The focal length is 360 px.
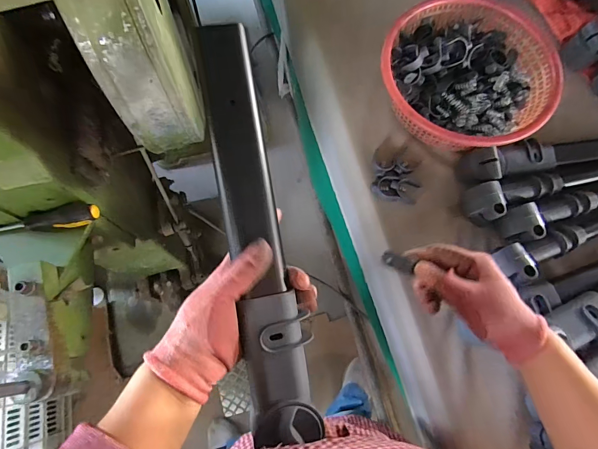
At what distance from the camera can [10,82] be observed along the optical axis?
445 mm

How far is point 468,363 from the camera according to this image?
0.567 meters

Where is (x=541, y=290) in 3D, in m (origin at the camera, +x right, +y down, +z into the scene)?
(0.392, 0.108, 0.592)

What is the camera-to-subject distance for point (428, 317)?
585 millimetres

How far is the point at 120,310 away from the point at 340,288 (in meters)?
0.740

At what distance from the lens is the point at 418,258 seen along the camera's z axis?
399mm

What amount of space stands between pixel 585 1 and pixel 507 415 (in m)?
0.884

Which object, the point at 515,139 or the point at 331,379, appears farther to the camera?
the point at 331,379

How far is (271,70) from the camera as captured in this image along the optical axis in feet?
4.785

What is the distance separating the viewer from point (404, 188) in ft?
2.162

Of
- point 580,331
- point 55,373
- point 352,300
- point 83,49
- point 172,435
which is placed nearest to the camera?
point 172,435

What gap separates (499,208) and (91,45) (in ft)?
1.979

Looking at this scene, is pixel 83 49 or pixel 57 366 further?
pixel 57 366

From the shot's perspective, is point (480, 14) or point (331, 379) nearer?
point (480, 14)

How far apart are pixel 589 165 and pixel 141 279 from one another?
1.184m

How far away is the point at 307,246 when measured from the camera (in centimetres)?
150.5

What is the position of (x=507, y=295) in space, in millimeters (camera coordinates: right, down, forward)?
(208, 72, 364)

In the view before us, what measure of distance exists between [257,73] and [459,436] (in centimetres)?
139.4

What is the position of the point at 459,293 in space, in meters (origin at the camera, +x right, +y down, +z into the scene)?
(0.161, 0.070, 0.366)

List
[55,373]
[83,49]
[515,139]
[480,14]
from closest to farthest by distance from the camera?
[83,49] → [55,373] → [515,139] → [480,14]

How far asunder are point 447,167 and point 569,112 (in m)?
0.324

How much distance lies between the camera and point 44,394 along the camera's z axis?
0.446 m

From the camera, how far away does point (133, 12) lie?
351 millimetres
